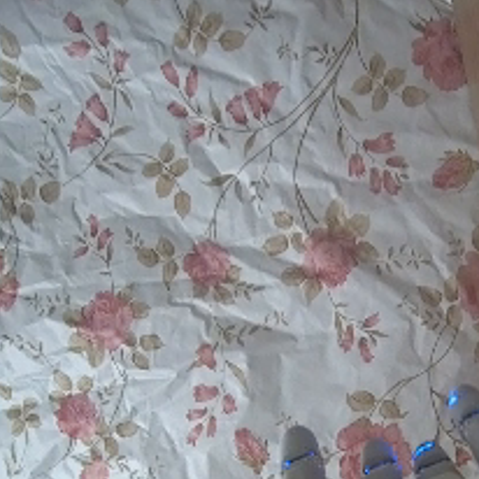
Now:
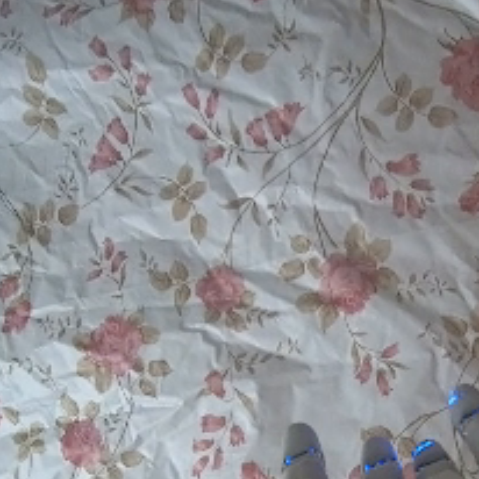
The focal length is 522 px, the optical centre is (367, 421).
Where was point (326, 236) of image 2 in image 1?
[308, 212]
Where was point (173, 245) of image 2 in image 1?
[158, 221]
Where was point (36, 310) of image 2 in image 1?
[23, 288]
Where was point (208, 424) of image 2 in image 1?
[201, 394]
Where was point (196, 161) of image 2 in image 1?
[177, 139]
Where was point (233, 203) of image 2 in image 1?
[216, 180]
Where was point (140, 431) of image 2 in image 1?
[135, 402]
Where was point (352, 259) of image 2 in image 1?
[333, 234]
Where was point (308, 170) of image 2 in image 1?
[288, 148]
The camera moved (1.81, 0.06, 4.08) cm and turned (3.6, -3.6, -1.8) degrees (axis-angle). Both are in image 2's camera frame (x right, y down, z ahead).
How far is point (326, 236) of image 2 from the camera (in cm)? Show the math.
In image 1: (308, 212)
Lens distortion: small, but non-square pixels can throw off triangulation
Depth ≈ 49.0 cm
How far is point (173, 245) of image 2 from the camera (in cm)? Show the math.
In image 1: (158, 221)
Lens distortion: small, but non-square pixels can throw off triangulation
Depth ≈ 51.6 cm
